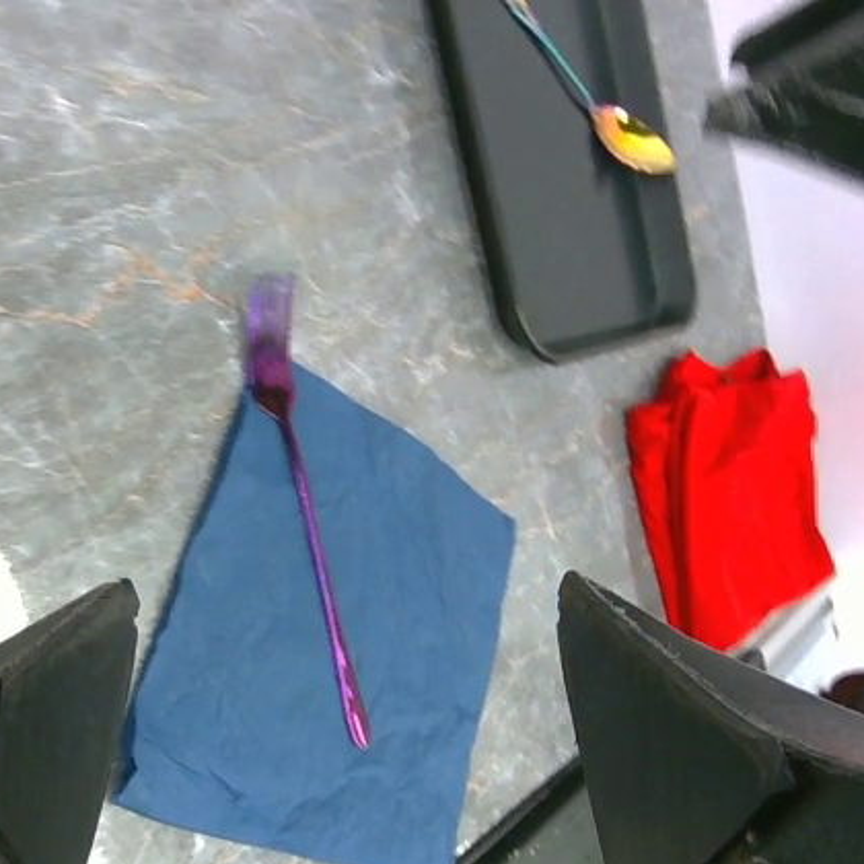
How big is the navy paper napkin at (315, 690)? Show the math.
True size: about 19.9 cm
Edge pixels: (278, 849), (379, 418)
Size in pixels = sqrt((379 - 278)^2 + (849 - 418)^2) = 443 px
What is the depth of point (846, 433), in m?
0.761
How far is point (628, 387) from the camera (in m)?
0.570
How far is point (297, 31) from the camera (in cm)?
38.1
